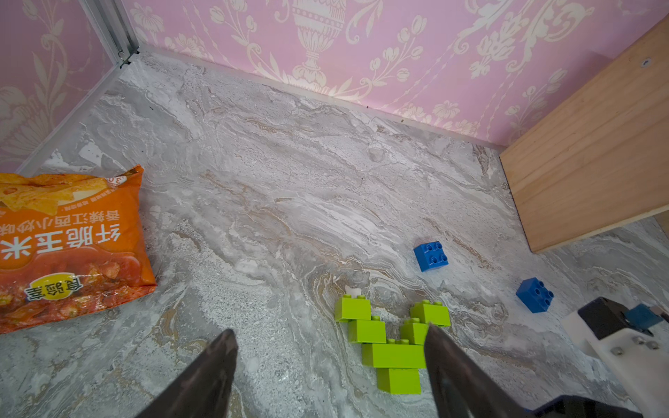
For the gripper to distance itself from the small blue lego brick at (533, 292), does it need to move left or right?
left
So, are my fingers currently right of the orange snack bag at (75, 267)? Write 1 for yes and 0 for no.
1
Does the orange snack bag at (75, 267) lie farther from the camera than the small blue lego brick at (533, 292), or closer to it?
closer
